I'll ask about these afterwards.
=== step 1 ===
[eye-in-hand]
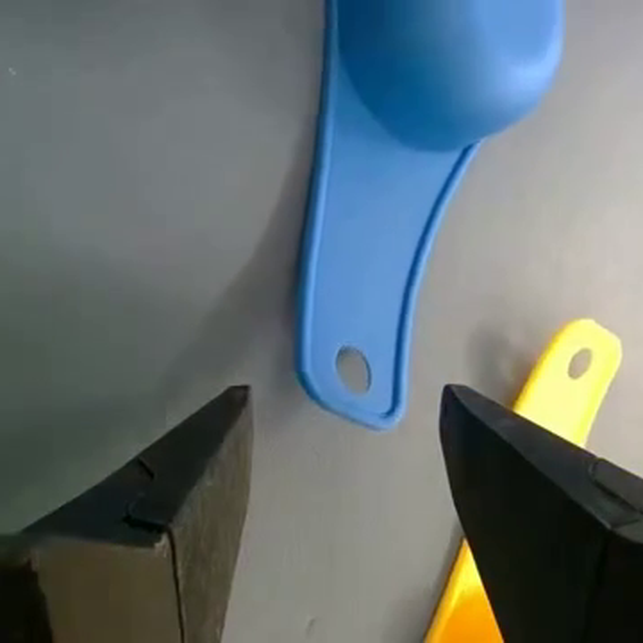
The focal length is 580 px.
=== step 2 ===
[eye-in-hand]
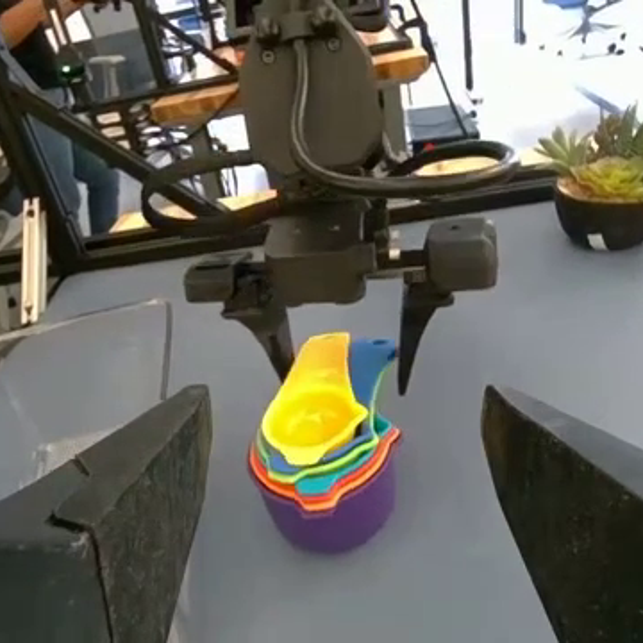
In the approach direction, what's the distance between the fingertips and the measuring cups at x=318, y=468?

Roughly 6 in.

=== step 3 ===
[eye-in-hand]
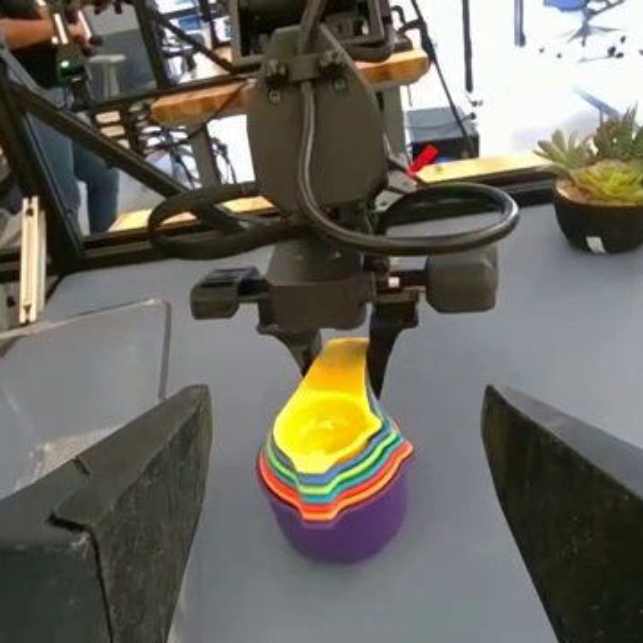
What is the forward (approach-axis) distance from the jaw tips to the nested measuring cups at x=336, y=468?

Roughly 6 in.

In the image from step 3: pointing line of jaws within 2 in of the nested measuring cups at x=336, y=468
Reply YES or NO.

NO.

